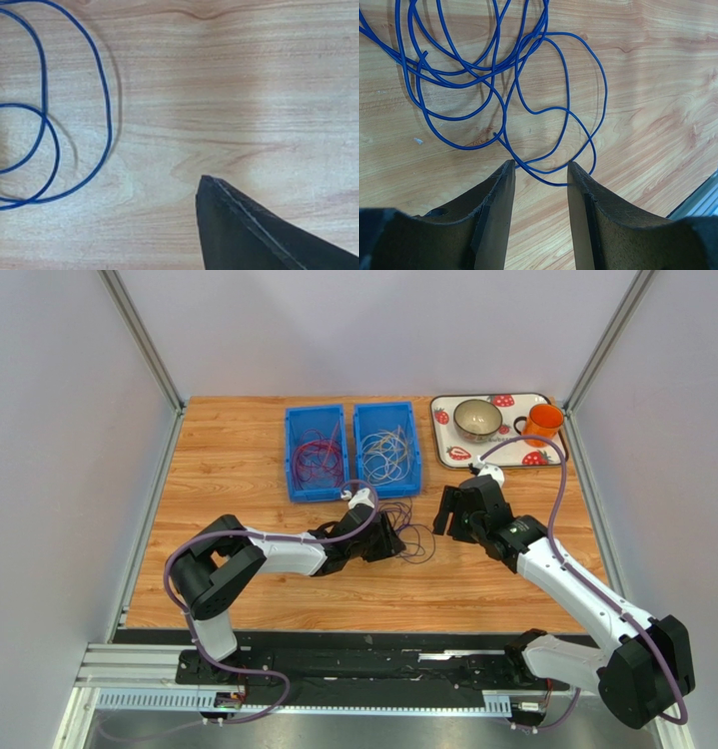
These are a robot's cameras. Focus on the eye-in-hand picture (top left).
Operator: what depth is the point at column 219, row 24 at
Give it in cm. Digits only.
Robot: 26
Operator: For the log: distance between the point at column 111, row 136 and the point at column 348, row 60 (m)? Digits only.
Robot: 0.11
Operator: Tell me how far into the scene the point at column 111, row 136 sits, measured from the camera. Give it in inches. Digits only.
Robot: 11
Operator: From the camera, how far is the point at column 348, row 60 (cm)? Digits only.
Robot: 25
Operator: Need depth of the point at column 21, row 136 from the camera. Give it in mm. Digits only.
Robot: 272
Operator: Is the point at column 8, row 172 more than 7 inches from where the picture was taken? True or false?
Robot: True
